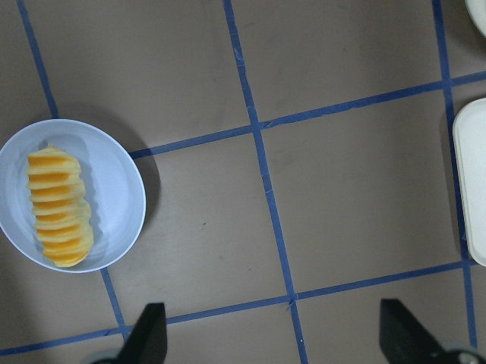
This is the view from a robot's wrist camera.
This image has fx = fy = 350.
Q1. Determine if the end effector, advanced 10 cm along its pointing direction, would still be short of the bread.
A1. yes

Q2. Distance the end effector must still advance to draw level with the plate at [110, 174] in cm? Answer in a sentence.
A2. Measured along the approach axis, the fingertips are short of the plate at [110, 174] by 31 cm.

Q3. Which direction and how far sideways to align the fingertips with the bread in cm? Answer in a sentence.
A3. The left-right offset of the bread with respect to the end effector is 23 cm left.

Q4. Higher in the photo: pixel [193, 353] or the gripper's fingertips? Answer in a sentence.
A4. In the photo, the gripper's fingertips appear higher than pixel [193, 353].

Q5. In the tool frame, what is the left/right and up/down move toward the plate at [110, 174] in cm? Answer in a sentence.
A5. The in-plane displacement between the gripper axis and the plate at [110, 174] amounts to 19 cm left and 3 cm up.

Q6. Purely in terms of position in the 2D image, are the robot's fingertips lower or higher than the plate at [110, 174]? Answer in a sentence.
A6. In the 2D image, the robot's fingertips appear lower than the plate at [110, 174].

